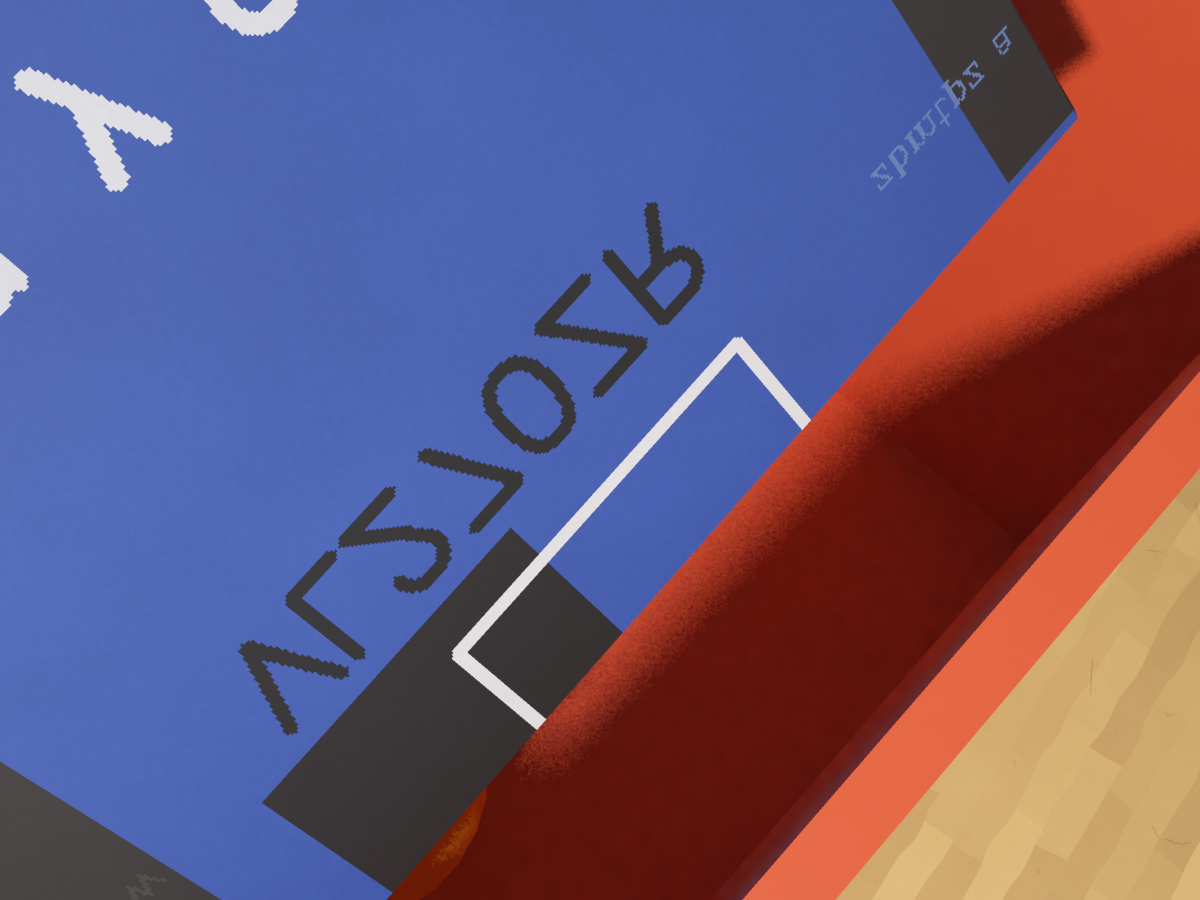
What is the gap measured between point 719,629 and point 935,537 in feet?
0.222

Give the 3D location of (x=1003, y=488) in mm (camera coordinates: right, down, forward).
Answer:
(110, 10, 411)

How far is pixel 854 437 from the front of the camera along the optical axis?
43.8 centimetres

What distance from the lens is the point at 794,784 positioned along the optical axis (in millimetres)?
404

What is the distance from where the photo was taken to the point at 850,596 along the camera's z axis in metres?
0.422

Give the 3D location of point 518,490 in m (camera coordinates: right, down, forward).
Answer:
(-0.010, 0.005, 0.193)

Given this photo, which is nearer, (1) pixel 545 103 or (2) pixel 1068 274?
(1) pixel 545 103

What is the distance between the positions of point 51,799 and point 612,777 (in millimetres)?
243

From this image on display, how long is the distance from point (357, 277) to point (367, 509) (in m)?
0.029

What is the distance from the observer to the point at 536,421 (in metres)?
0.191

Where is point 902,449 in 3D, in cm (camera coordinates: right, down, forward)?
(8.8, 0.0, 43.7)

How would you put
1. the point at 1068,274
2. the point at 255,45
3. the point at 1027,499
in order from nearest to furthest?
the point at 255,45, the point at 1068,274, the point at 1027,499

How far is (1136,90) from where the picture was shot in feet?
0.857

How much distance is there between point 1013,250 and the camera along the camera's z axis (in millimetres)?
324

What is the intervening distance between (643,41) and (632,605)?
7.5cm

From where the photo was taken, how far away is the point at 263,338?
0.171 meters

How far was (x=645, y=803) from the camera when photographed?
402 millimetres

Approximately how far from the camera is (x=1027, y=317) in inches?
13.36

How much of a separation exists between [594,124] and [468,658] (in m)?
0.070

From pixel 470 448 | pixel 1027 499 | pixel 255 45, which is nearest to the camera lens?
pixel 255 45

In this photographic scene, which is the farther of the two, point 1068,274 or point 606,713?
point 606,713

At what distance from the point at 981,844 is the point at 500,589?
0.824ft
